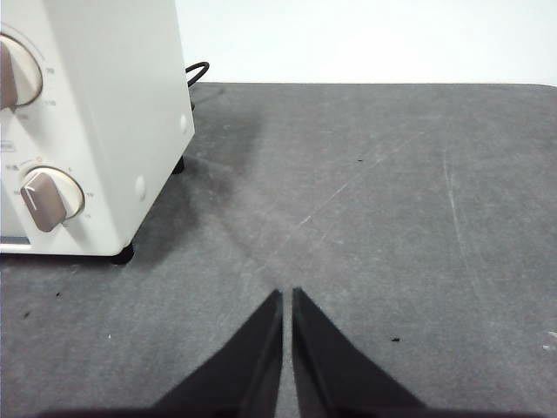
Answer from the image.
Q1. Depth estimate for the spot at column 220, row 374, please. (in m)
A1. 0.075 m

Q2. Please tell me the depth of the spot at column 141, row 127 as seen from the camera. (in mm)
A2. 288 mm

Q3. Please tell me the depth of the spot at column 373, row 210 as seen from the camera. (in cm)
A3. 35.8 cm

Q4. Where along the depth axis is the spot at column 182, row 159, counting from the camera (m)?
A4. 0.429 m

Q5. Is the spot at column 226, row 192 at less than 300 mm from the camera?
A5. nope

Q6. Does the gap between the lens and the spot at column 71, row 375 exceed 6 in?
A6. yep

